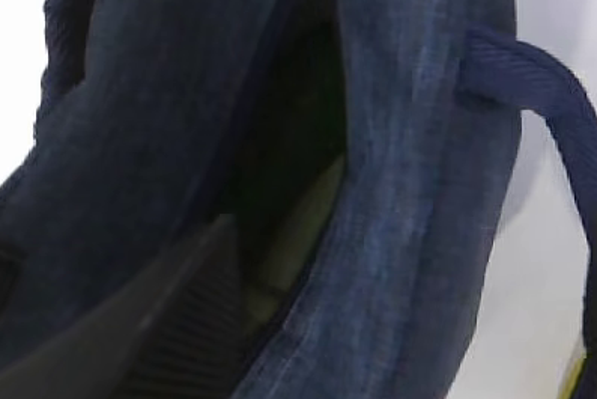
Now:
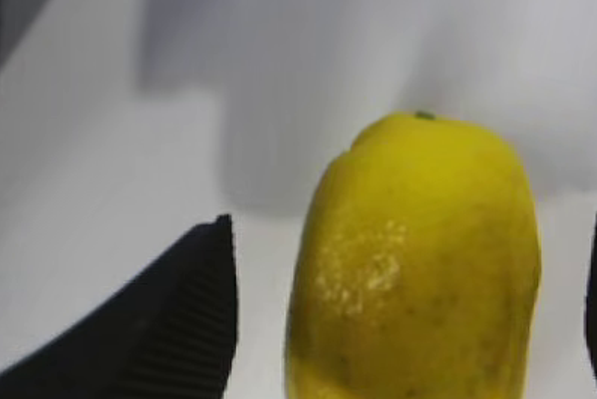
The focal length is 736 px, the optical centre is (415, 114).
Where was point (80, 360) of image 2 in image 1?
on the gripper
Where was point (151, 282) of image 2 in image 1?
on the gripper
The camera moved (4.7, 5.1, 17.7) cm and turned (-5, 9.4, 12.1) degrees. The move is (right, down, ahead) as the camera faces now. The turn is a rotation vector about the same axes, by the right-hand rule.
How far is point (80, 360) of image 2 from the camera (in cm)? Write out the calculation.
Match in image 1: it moves with the camera, so can't triangulate
Depth ~ 7.9 cm
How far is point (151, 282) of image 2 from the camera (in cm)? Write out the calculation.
Match in image 1: it moves with the camera, so can't triangulate
Depth ~ 9.6 cm
